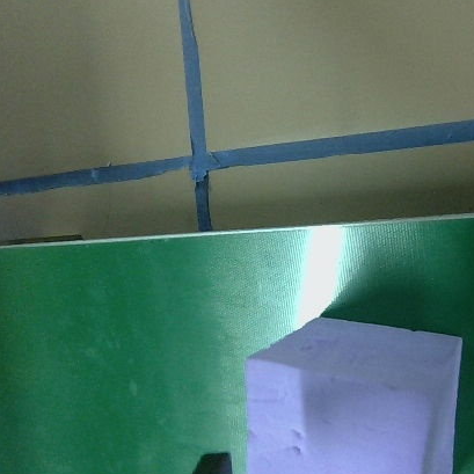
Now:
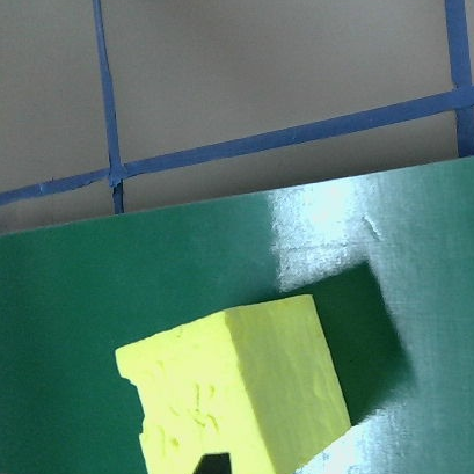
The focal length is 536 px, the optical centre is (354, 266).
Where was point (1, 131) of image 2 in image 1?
[38, 102]
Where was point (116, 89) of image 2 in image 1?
[203, 61]
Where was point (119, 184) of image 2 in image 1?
[205, 177]
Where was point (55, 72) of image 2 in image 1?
[116, 33]
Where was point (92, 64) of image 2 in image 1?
[169, 27]
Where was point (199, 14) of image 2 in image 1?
out of view
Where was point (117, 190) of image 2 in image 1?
[202, 184]
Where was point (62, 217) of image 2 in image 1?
[121, 211]
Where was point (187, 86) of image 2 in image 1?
[304, 63]
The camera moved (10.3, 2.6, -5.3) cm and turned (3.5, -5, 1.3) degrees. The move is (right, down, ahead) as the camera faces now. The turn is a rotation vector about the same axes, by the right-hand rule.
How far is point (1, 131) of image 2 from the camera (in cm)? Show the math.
In image 1: (38, 102)
Lens distortion: small
Without the rotation = (38, 102) rotated by (-3.5, 5, -1.3) degrees = (99, 150)
Parallax in x = 99 - 1 = 98 px
Pixels from centre = 99 - 354 = -255 px
Depth = (focal length * move right - pixels from centre * move ahead) / parallax = (536 * 10.3 - (-255) * (-5.3)) / 98 = (5520.8 - 1351.5) / 98 = 4169.3 / 98 = 42.5 cm
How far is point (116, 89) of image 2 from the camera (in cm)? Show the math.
In image 1: (203, 61)
Lens distortion: small
Without the rotation = (203, 61) rotated by (-3.5, 5, -1.3) degrees = (251, 104)
Parallax in x = 251 - 116 = 135 px
Pixels from centre = 251 - 354 = -103 px
Depth = (focal length * move right - pixels from centre * move ahead) / parallax = (536 * 10.3 - (-103) * (-5.3)) / 135 = (5520.8 - 545.9) / 135 = 4974.9 / 135 = 36.9 cm
